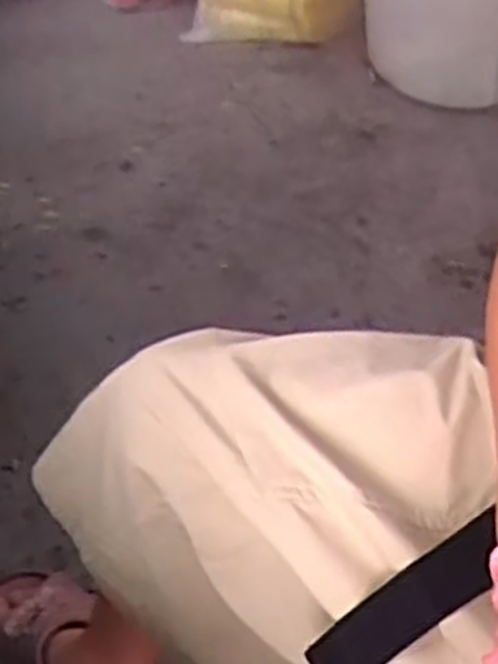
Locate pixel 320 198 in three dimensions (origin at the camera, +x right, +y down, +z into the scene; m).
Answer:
(0.102, -0.190, 1.302)

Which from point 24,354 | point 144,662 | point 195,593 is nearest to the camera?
point 195,593

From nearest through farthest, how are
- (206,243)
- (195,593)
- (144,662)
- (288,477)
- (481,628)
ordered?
1. (481,628)
2. (288,477)
3. (195,593)
4. (144,662)
5. (206,243)

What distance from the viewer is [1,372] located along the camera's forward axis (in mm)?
1143

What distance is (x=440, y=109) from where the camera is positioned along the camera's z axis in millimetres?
1381

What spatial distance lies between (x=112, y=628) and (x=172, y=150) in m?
0.770

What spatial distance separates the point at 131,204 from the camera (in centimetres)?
135.6

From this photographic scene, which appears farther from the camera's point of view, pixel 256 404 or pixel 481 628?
pixel 256 404

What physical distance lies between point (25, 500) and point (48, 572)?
0.118 metres

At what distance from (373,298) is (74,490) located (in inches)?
23.70

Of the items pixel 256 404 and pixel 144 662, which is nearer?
pixel 256 404

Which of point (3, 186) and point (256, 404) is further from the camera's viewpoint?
point (3, 186)

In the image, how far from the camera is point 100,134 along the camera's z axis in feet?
4.659

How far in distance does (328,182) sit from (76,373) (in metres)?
0.457

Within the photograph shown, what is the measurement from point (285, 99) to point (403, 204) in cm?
25.5

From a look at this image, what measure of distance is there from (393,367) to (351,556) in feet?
0.389

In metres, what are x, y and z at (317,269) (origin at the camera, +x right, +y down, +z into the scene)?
(0.093, -0.084, 1.238)

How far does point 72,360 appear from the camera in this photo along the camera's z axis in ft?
3.765

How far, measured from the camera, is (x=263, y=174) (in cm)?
129.7

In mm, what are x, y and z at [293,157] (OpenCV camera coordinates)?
(63, -250, 1311)

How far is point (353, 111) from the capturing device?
1.398 metres

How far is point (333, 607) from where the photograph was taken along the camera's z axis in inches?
19.97

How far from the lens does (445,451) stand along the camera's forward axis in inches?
20.57
